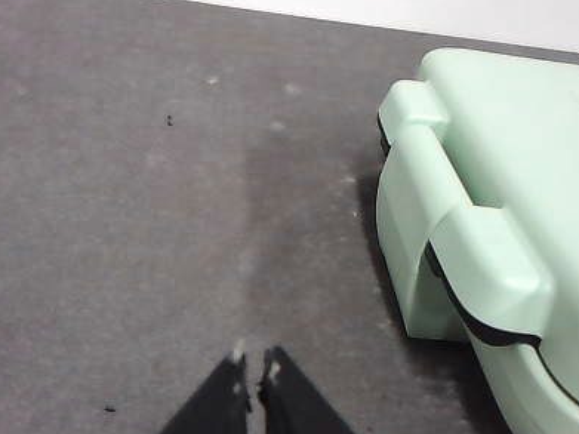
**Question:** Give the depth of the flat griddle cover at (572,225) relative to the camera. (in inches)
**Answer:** 9.8

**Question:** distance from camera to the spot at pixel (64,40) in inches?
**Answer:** 21.2

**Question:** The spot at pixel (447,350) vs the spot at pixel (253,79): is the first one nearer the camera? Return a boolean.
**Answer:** True

